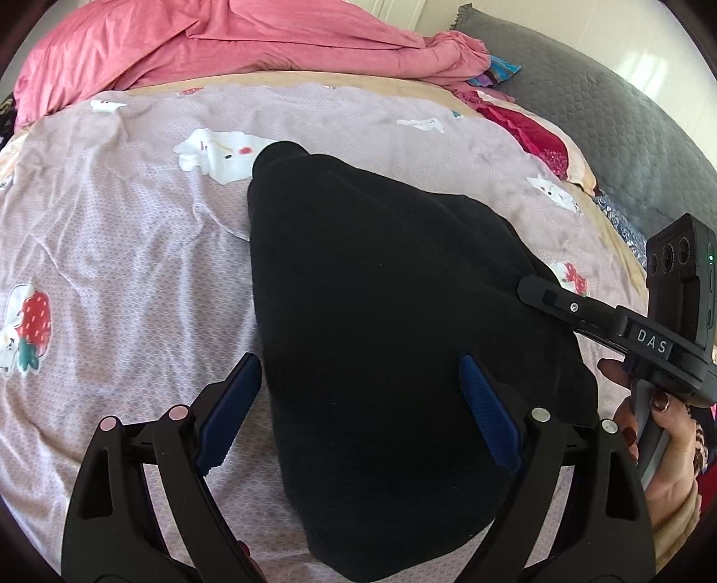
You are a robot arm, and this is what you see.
Question: For this image, determine the depth of the point at x=261, y=464. In mm, please. No need to be exact. Digits only.
Answer: 114

Question: Camera distance of the point at x=543, y=318 (mm)? No need to be exact. Digits only.
Answer: 142

Question: The point at x=259, y=93 closer than the point at x=401, y=300?
Answer: No.

Question: is the point at x=328, y=338 closer than 80 mm to the camera
Answer: No.

Question: How far is the point at x=363, y=210 from me, looking through this camera (mm)? No need to be exact. Digits only.
Answer: 146

